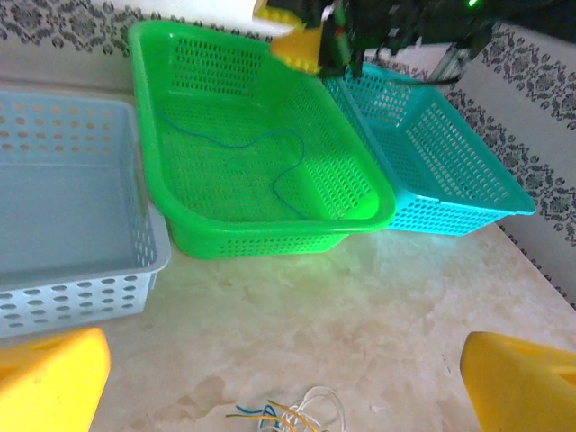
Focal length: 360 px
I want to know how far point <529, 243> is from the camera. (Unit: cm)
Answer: 66.9 cm
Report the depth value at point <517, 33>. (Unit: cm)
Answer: 65.9 cm
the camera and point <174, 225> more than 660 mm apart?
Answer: no
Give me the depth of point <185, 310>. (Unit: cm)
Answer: 32.8 cm
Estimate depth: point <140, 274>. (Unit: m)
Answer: 0.248 m
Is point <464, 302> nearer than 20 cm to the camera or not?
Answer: no
